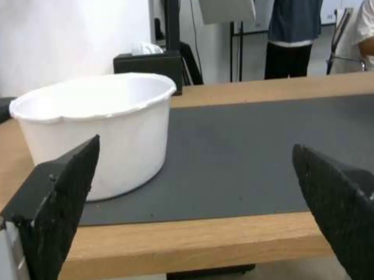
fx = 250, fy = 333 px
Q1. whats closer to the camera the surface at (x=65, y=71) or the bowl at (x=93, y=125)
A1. It looks like the bowl at (x=93, y=125) is nearer.

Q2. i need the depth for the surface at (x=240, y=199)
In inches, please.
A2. Close to 12.6 in.

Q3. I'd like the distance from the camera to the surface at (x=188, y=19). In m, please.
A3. Somewhere near 2.859 m.

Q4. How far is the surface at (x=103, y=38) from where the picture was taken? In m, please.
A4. About 0.832 m from the camera.

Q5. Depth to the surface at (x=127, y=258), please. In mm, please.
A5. It's 257 mm away.

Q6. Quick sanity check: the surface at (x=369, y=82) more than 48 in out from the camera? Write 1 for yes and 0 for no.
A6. 0

